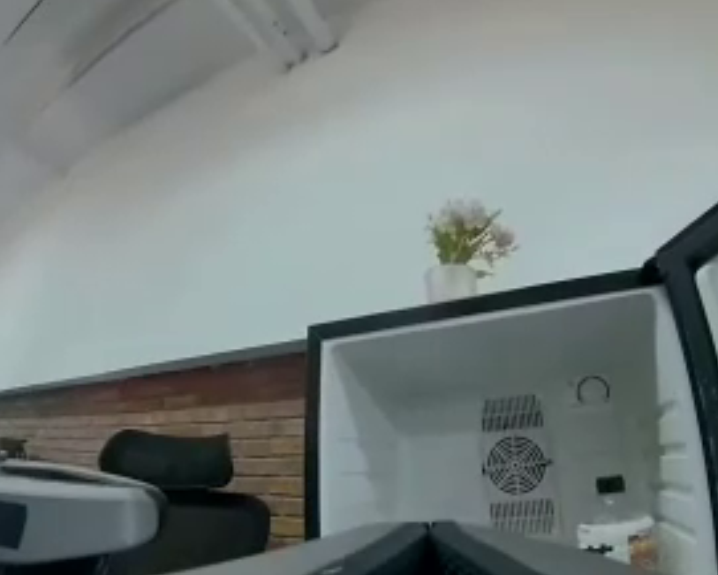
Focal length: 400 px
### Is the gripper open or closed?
The gripper looks closed, with its two dark jaws meeting at the bottom of the view.

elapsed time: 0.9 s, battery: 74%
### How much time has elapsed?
The elapsed time is 0.9 s.

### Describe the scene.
An open fridge with a black frame and white interior stands in a room, with flowers in a white pot on top of it. Behind it is a wall that is pale above and brick below, with a black chair to the left. The dark jaws of a gripper show at the bottom edge.

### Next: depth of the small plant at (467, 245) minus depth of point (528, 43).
-60 cm.

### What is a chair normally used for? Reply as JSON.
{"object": "chair", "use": "sitting on"}

